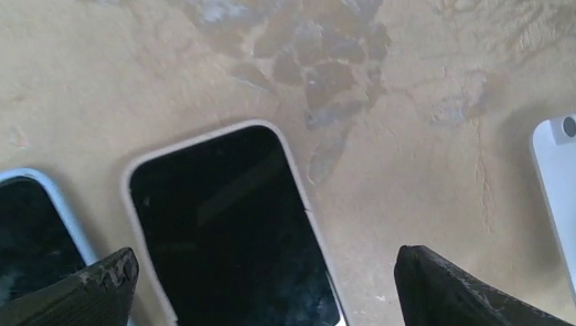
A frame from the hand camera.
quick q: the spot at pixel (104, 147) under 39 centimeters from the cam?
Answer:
Yes
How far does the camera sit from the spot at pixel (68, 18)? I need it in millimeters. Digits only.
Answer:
211
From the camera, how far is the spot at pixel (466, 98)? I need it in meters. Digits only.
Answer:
0.260
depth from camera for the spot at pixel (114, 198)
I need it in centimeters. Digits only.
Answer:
20.7
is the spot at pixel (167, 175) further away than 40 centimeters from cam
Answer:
No
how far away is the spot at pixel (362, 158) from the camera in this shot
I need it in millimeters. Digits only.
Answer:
240
